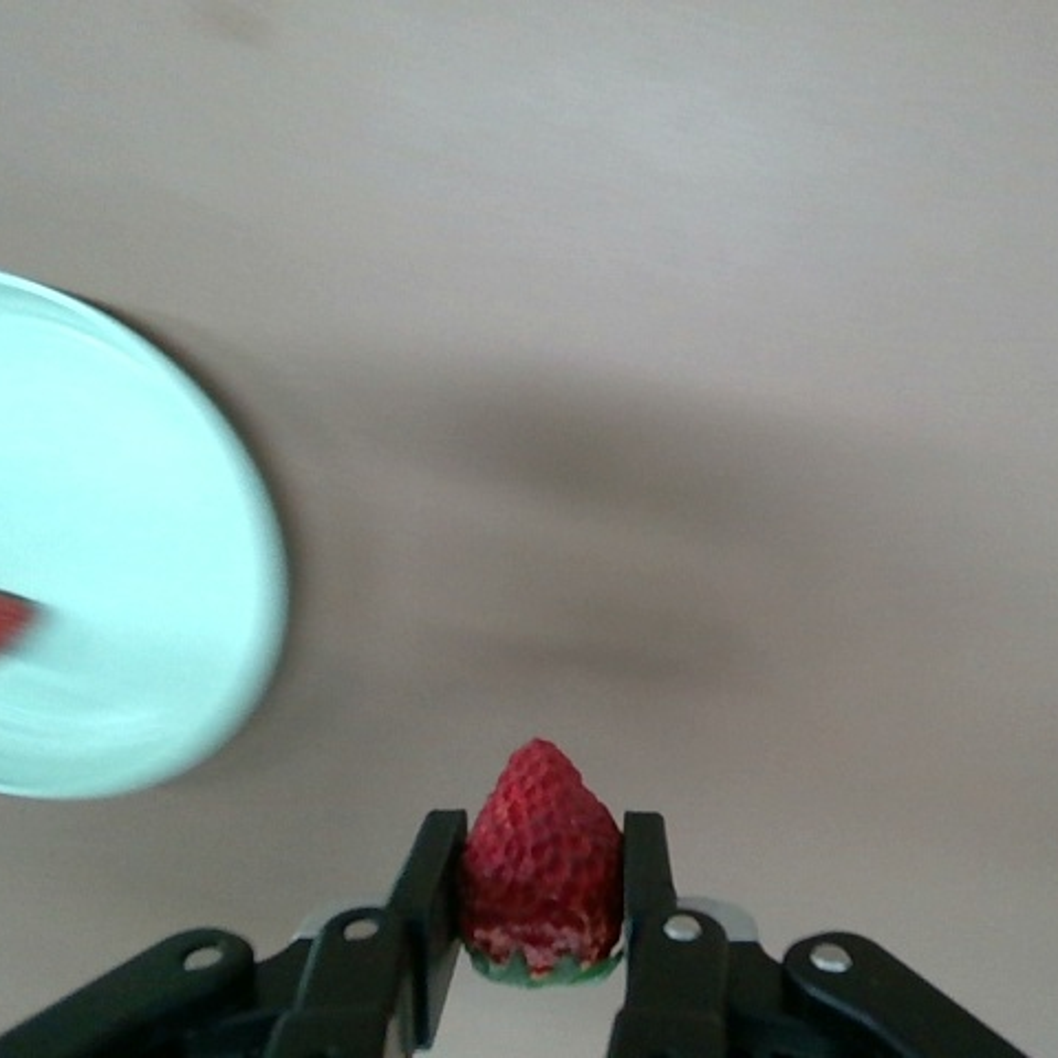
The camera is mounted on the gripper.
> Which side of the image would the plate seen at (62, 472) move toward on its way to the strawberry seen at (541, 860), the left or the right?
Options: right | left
right
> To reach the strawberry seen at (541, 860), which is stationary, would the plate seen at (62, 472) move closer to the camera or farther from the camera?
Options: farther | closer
closer
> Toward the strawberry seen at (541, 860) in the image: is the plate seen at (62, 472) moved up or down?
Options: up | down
down
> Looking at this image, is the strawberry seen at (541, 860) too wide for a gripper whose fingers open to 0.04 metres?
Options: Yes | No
No
